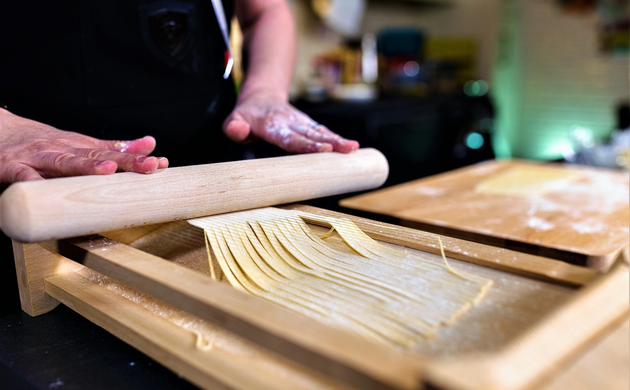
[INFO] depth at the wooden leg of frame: 59.1 centimetres
